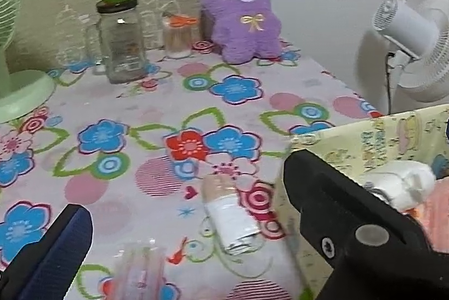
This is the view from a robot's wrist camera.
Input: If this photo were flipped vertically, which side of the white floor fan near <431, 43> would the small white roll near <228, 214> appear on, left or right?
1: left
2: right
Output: 1
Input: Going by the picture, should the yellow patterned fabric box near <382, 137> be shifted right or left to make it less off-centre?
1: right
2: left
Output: 2
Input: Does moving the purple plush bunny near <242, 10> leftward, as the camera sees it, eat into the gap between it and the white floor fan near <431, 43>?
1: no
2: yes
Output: 1
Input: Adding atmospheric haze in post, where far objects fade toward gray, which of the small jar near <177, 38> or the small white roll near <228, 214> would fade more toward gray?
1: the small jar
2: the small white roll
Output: 1
